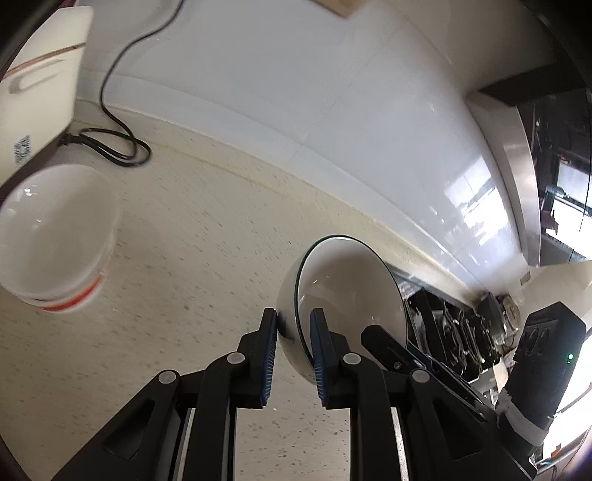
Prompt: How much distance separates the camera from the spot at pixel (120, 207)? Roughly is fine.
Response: Approx. 0.20 m

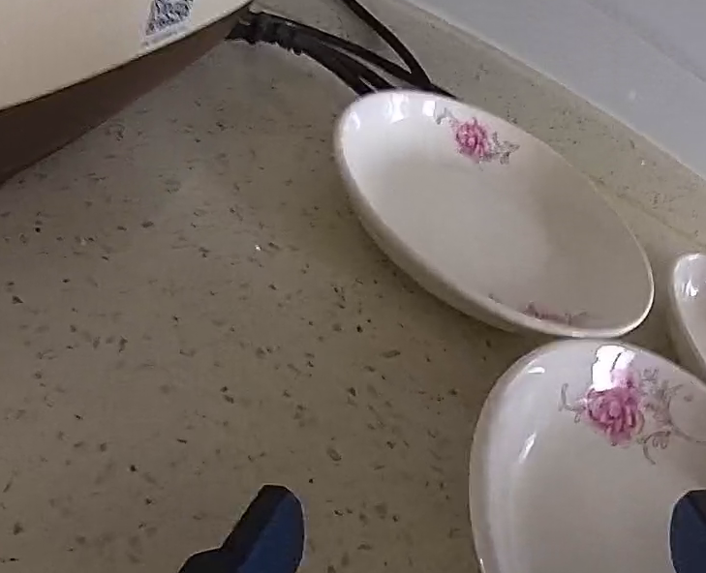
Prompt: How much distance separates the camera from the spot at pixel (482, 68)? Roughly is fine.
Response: Approx. 0.32 m

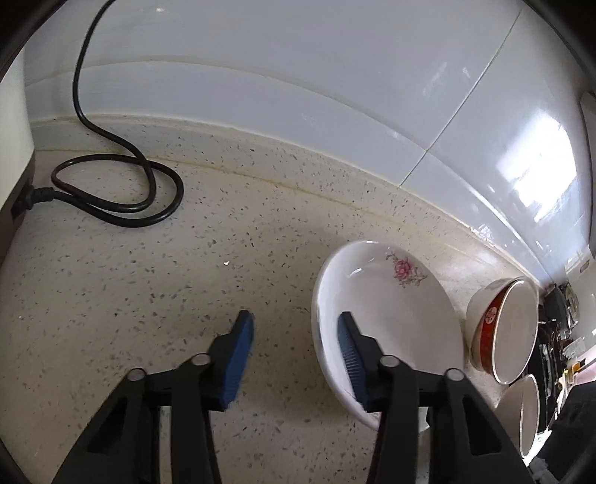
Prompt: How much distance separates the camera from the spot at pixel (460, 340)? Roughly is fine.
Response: Approx. 0.14 m

